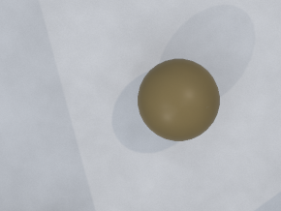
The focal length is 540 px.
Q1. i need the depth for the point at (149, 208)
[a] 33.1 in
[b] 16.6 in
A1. b

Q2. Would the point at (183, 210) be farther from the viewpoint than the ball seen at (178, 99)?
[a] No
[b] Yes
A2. b

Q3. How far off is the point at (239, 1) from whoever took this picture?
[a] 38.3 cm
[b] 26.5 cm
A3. a

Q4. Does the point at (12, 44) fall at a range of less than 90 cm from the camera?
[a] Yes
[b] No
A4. a

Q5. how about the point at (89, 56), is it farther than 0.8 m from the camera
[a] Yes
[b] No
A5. b

